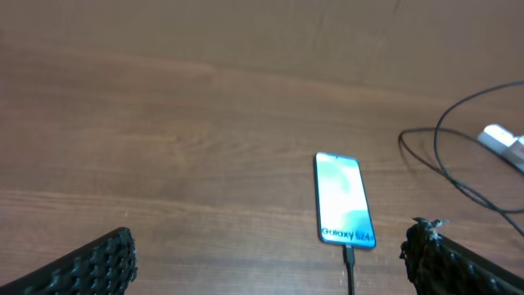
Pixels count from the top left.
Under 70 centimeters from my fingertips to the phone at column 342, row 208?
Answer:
Yep.
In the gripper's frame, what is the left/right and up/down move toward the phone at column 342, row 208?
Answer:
Right: 11.3 centimeters, then down: 17.1 centimeters.
